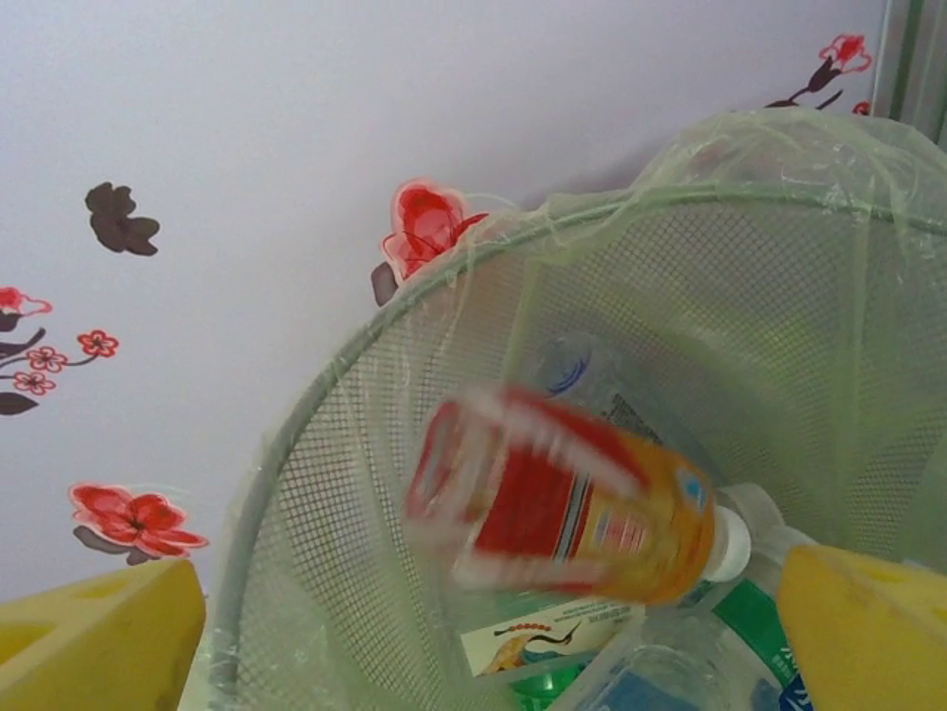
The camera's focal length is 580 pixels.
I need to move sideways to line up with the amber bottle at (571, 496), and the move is twenty-eight millimetres right.
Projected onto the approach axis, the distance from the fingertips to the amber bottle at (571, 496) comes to seventy-six millimetres.
